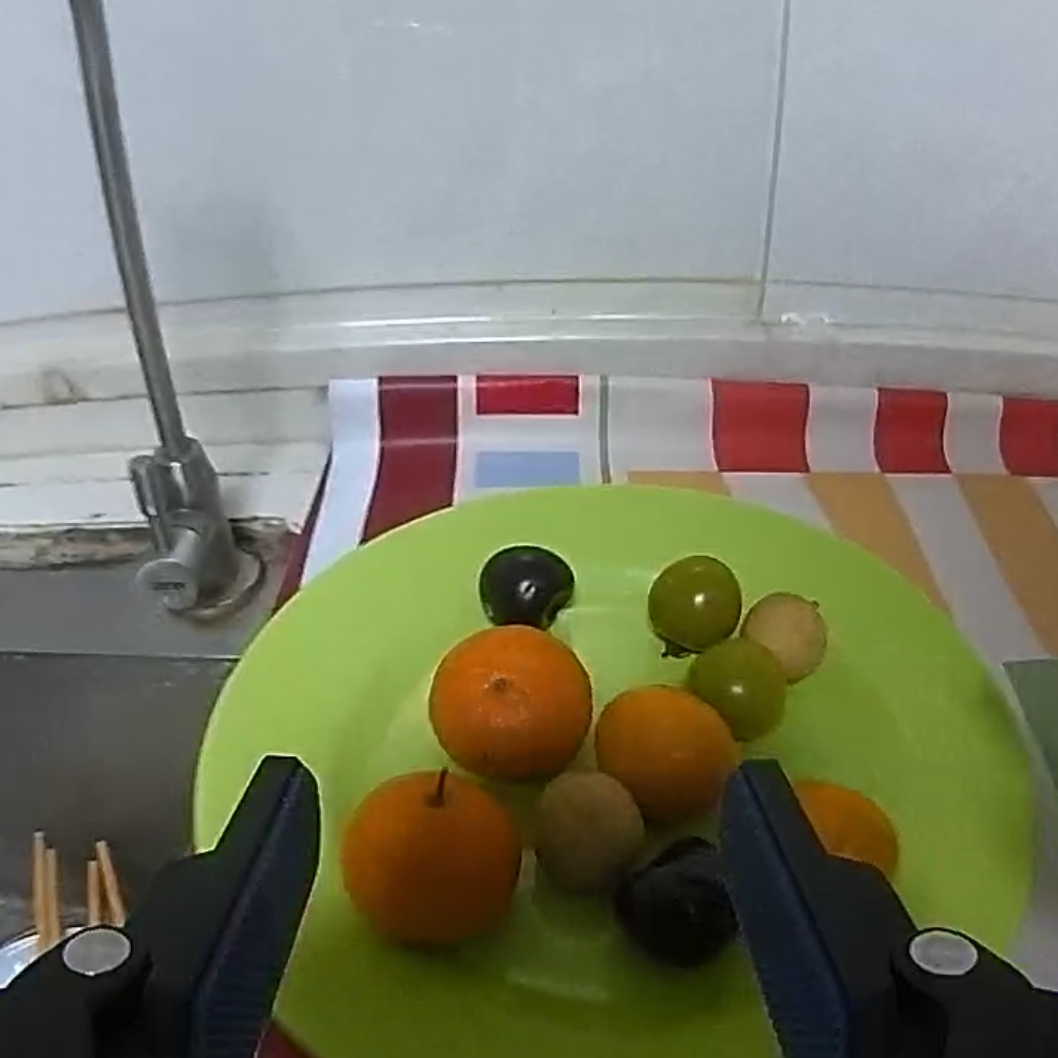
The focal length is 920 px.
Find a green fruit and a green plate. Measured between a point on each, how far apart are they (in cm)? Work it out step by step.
Green fruit: at (739, 679), depth: about 23.0 cm
Green plate: at (549, 1042), depth: about 17.3 cm
Offset in the image plane: about 8.7 cm
Depth offset = 23.0 - 17.3 = 5.7 cm
Total distance = sqrt(offset in the image plane^2 + depth offset^2) = sqrt(8.7^2 + 5.7^2) = 10.4 cm
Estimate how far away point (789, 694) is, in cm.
25.5
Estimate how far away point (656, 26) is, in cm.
29.0
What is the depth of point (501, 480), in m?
0.353
